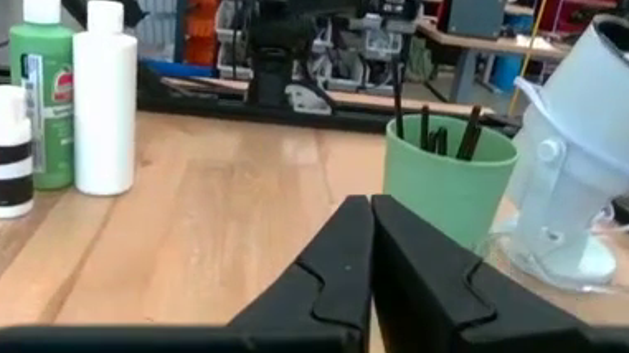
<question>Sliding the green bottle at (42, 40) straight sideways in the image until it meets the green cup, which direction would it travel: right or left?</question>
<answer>right</answer>
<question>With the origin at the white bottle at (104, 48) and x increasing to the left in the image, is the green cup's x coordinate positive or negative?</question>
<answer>negative</answer>
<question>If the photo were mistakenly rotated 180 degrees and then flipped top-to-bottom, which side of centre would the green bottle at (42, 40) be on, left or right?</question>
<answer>right</answer>
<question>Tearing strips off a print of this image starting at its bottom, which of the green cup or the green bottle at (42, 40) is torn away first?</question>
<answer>the green cup</answer>
